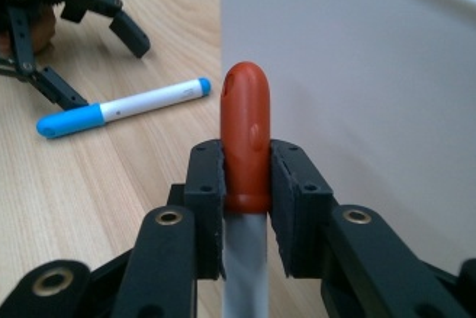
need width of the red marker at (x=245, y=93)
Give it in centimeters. 1.5
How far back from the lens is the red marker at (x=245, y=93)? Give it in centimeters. 10.0
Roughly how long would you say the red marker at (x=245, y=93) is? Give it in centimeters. 4.8
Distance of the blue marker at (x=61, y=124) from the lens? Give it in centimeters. 23.0
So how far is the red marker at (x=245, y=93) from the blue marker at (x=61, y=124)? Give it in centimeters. 17.9
